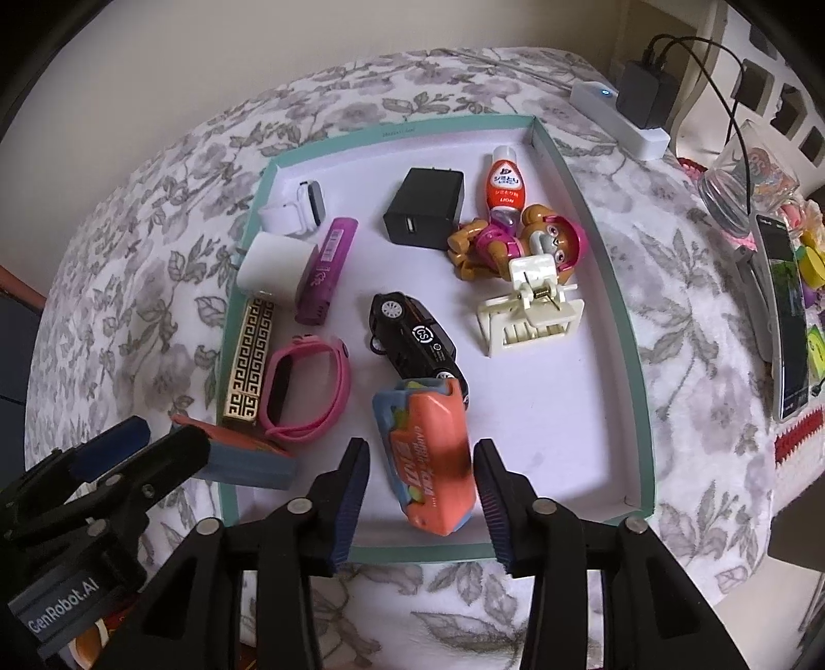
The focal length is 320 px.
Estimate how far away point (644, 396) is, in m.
0.129
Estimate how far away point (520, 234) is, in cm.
16.5
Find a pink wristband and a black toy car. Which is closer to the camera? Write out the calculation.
Pink wristband: at (304, 345), depth: about 17.3 cm
Black toy car: at (408, 336), depth: about 14.9 cm
Depths: 14.9 < 17.3
Closer to the camera: black toy car
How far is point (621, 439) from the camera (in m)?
0.149
